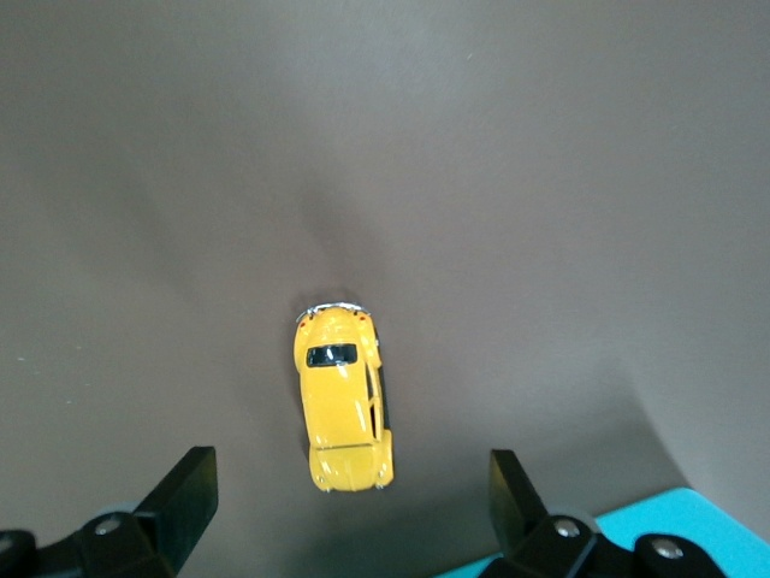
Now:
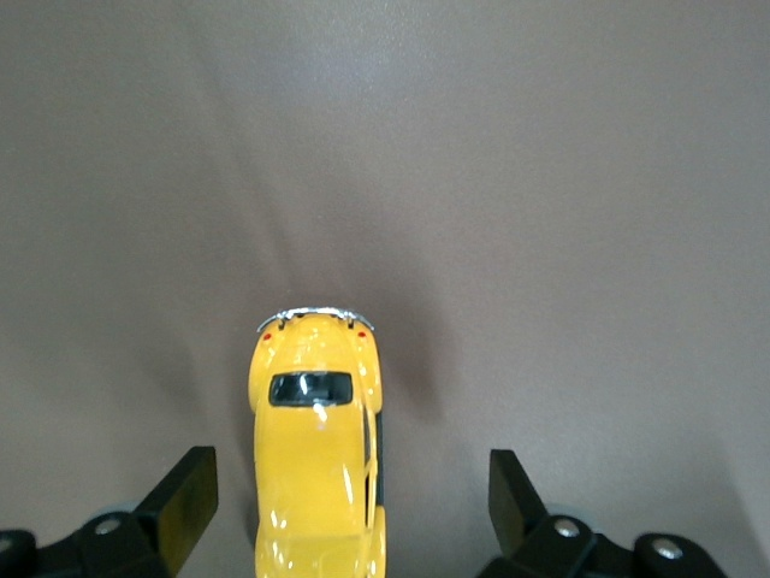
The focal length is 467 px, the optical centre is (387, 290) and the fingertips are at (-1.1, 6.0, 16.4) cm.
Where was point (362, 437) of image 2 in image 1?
[366, 382]
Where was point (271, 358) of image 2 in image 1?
[306, 338]
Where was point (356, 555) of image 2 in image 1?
[371, 458]
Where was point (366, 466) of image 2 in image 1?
[370, 400]
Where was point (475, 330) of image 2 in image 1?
[443, 307]
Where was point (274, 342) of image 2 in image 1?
[307, 328]
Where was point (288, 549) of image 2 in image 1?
[329, 458]
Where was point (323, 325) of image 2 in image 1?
[337, 314]
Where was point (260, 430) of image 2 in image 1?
[303, 383]
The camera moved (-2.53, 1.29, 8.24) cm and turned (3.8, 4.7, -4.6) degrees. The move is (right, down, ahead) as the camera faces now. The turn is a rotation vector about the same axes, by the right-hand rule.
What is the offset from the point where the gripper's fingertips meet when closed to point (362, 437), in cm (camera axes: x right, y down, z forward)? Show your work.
Same point in image 1: (366, 382)
Lens distortion: small
With the camera's turn undone = (366, 382) rotated by (-3.8, -4.7, 4.6) degrees = (318, 412)
Shift in x = 318 - 362 = -44 px
Pixels from centre = 318 - 387 = -69 px
Depth = (focal length * move right - pixels from centre * move ahead) / shift = (467 * (-2.53) - (-69) * 8.24) / (-44) = (-1181.51 - (-568.56)) / (-44) = -612.95 / (-44) = 13.9 cm
Right of the camera = (x - centre x) * depth / focal length = (362 - 387) * 13.9 / 467 = -0.7 cm
Down from the camera = (y - centre y) * depth / focal length = (437 - 290) * 13.9 / 467 = 4.4 cm
From the fingertips = (right, down, depth) - fingertips = (-0.7, 4.4, 13.9) - (-1.1, 6.0, 16.4) = (0.4, -1.6, -2.5) cm
Between the fingers? no
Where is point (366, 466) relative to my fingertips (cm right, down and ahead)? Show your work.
Same point in image 1: (370, 400)
Lens distortion: small
With the camera's turn undone = (370, 400) rotated by (-3.8, -4.7, 4.6) degrees = (321, 431)
Shift in x = 321 - 366 = -45 px
Pixels from centre = 321 - 387 = -66 px
Depth = (focal length * move right - pixels from centre * move ahead) / shift = (467 * (-2.53) - (-66) * 8.24) / (-45) = (-1181.51 - (-543.84)) / (-45) = -637.67 / (-45) = 14.2 cm
Right of the camera = (x - centre x) * depth / focal length = (366 - 387) * 14.2 / 467 = -0.6 cm
Down from the camera = (y - centre y) * depth / focal length = (466 - 290) * 14.2 / 467 = 5.4 cm
From the fingertips = (right, down, depth) - fingertips = (-0.6, 5.4, 14.2) - (-1.1, 6.0, 16.4) = (0.5, -0.6, -2.2) cm
Between the fingers? yes
